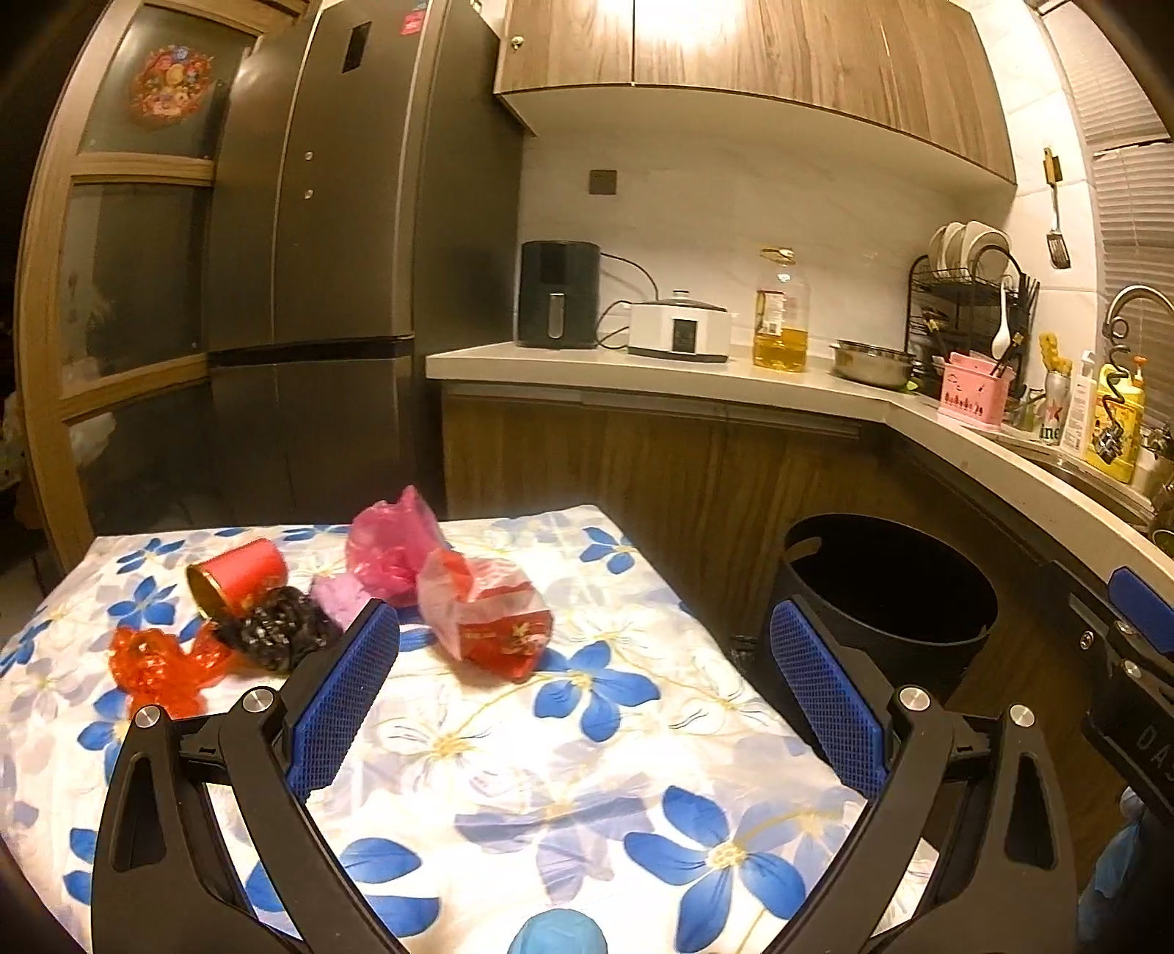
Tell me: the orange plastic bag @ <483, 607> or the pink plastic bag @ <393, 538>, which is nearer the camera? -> The orange plastic bag
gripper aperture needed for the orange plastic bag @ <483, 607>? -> ~9.8 centimeters
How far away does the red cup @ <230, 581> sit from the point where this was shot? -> ~27.3 centimeters
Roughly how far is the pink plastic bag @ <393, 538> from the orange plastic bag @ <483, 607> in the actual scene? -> ~11.0 centimeters
